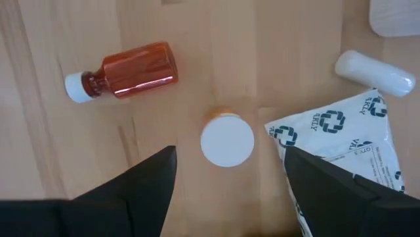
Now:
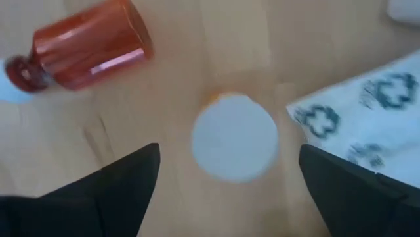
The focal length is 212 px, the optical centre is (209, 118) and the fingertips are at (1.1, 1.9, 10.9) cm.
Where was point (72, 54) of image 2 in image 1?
[125, 75]
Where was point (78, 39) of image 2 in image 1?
[131, 66]
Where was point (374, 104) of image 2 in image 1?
[319, 129]
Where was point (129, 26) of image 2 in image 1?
[167, 61]
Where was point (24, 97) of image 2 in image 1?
[87, 100]
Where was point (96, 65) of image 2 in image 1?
[140, 83]
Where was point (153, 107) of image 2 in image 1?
[172, 115]
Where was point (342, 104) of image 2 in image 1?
[300, 126]
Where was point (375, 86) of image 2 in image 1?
[321, 117]
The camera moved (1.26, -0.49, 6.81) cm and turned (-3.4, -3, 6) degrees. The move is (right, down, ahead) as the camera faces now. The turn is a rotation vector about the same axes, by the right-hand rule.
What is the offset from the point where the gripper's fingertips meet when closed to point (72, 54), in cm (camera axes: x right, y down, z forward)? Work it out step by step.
Match in image 1: (125, 75)
Lens distortion: small
Without the rotation = (125, 75) rotated by (3.4, 3, -6) degrees = (132, 71)
Parallax in x = 132 - 72 = 60 px
Pixels from centre = 132 - 209 = -77 px
Depth = (focal length · move right - pixels from centre · move ahead) / parallax = (212 · 1.26 - (-77) · 6.81) / 60 = (267.12 - (-524.37)) / 60 = 791.49 / 60 = 13.2 cm
Right of the camera = (x - centre x) · depth / focal length = (72 - 209) · 13.2 / 212 = -8.5 cm
Down from the camera = (y - centre y) · depth / focal length = (54 - 118) · 13.2 / 212 = -4.0 cm
From the fingertips = (right, down, depth) - fingertips = (-8.5, -4.0, 13.2) - (1.1, 1.9, 10.9) = (-9.6, -5.9, 2.3) cm
Between the fingers? no
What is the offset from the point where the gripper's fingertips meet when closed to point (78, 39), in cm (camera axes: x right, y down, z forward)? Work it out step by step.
Match in image 1: (131, 66)
Lens distortion: small
Without the rotation = (131, 66) rotated by (3.4, 3, -6) degrees = (137, 61)
Parallax in x = 137 - 78 = 59 px
Pixels from centre = 137 - 209 = -72 px
Depth = (focal length · move right - pixels from centre · move ahead) / parallax = (212 · 1.26 - (-72) · 6.81) / 59 = (267.12 - (-490.32)) / 59 = 757.44 / 59 = 12.8 cm
Right of the camera = (x - centre x) · depth / focal length = (78 - 209) · 12.8 / 212 = -7.9 cm
Down from the camera = (y - centre y) · depth / focal length = (39 - 118) · 12.8 / 212 = -4.8 cm
From the fingertips = (right, down, depth) - fingertips = (-7.9, -4.8, 12.8) - (1.1, 1.9, 10.9) = (-9.0, -6.7, 1.9) cm
Between the fingers? no
